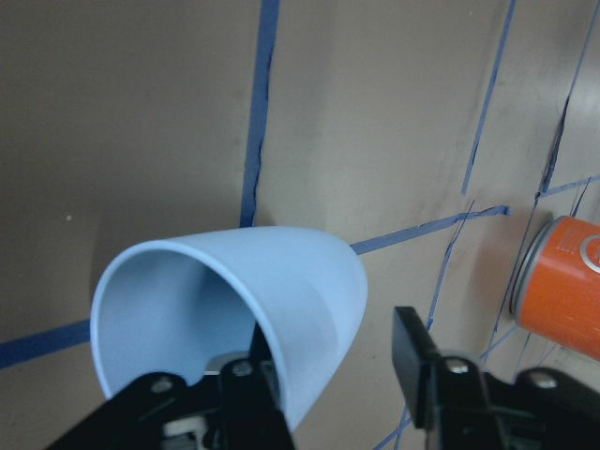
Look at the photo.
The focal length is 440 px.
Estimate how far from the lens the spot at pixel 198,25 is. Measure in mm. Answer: 167 millimeters
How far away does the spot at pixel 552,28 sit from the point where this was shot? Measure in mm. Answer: 418 millimeters
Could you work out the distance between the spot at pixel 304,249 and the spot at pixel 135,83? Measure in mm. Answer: 86 millimeters
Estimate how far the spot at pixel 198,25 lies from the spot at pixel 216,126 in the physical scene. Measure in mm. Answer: 39 millimeters
